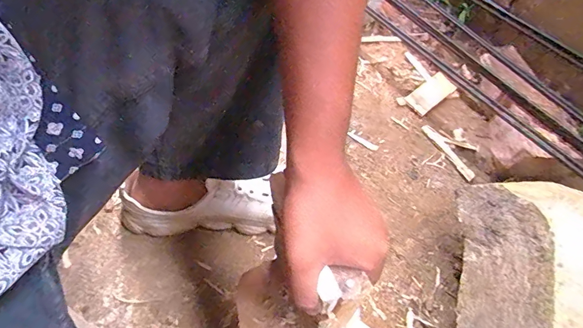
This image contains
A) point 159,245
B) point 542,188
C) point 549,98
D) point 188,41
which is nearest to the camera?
point 188,41

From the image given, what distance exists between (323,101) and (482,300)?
340mm

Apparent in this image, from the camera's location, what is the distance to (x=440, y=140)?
0.751 m

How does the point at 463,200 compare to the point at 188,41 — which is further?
the point at 463,200

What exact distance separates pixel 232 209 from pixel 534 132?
1.686 feet

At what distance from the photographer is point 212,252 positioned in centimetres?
58.6

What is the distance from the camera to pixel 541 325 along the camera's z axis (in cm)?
38.9

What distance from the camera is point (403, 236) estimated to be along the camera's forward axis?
62.3 centimetres

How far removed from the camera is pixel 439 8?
3.165ft

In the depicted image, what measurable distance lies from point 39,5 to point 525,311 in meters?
0.521

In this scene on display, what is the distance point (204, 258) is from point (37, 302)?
299mm

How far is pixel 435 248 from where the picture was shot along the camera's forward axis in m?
0.615

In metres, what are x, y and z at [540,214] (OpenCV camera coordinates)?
(0.285, 0.058, 0.457)

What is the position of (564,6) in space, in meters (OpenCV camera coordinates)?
(0.563, -0.324, 0.819)

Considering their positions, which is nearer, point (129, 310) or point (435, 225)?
point (129, 310)

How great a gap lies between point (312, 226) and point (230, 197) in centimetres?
27.8

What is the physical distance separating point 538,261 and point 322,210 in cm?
28.3

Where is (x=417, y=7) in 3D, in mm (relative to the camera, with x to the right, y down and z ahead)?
(322, -402, 1020)

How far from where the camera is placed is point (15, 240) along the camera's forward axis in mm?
262

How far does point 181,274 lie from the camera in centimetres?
56.4

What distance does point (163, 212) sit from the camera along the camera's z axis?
54.8cm

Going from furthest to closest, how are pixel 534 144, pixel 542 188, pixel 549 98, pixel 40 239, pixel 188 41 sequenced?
pixel 549 98, pixel 534 144, pixel 542 188, pixel 188 41, pixel 40 239

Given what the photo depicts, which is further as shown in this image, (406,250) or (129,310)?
(406,250)
